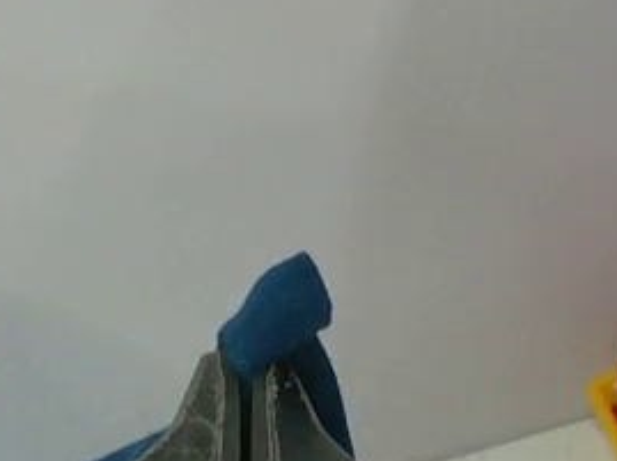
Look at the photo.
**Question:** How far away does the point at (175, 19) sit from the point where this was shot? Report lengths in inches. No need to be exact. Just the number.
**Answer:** 30

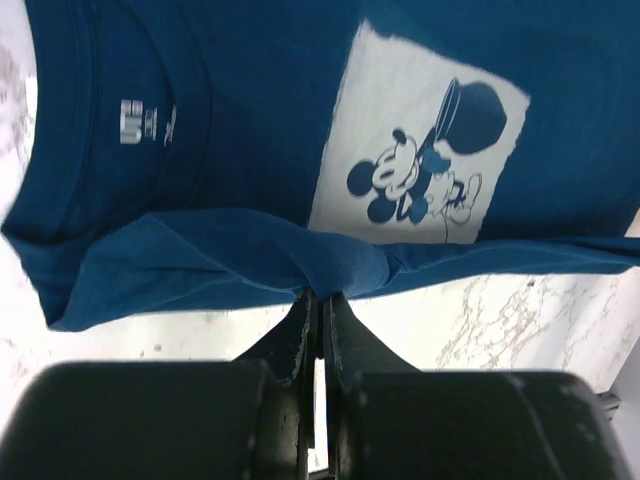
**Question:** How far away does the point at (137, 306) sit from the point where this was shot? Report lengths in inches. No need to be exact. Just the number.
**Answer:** 10

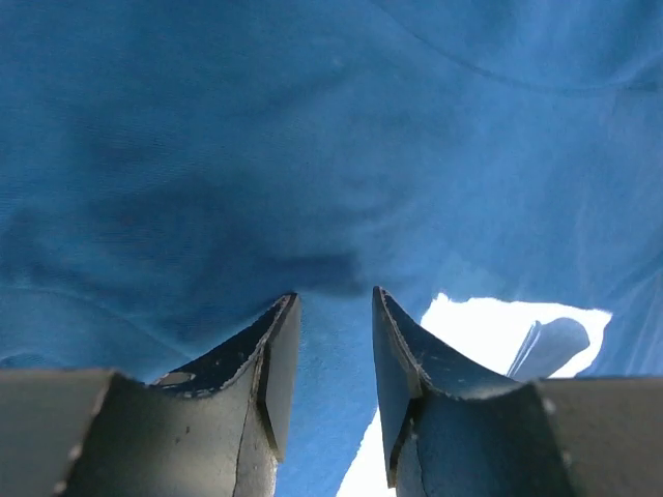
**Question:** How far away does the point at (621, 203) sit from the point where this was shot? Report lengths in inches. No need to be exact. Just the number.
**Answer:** 9

